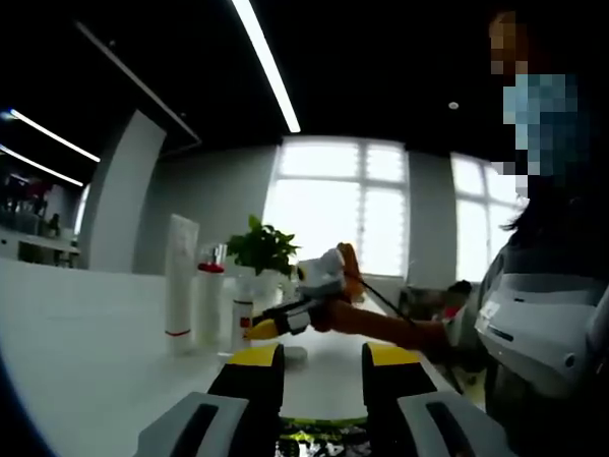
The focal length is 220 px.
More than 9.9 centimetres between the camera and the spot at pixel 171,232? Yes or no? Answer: yes
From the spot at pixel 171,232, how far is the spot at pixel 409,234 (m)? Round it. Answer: 2.46 metres
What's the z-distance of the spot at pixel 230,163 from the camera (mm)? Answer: 2842 millimetres
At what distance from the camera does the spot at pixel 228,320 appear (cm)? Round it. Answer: 45 centimetres
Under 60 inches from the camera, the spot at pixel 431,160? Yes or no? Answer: no
